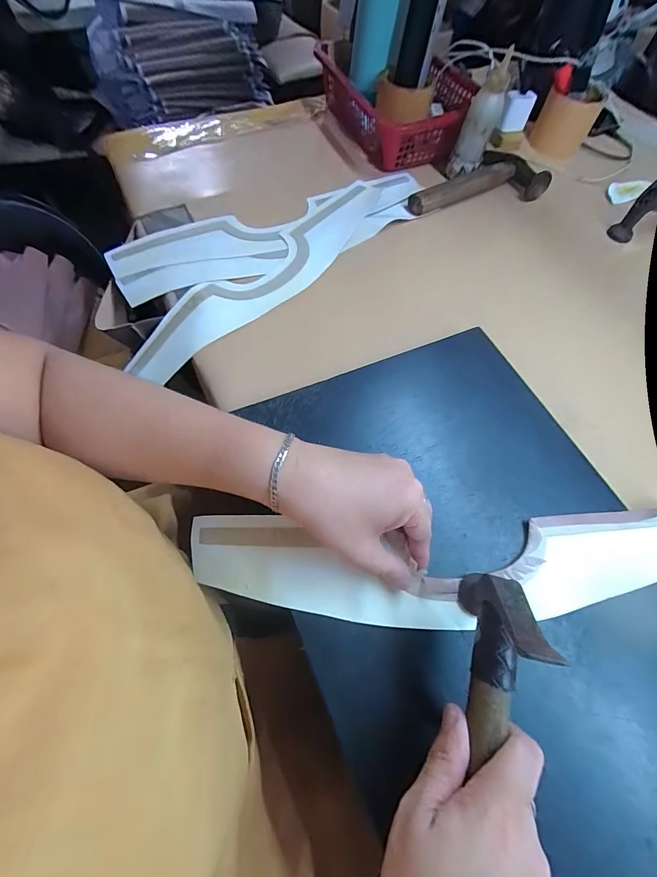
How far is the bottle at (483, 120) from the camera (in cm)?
49.6
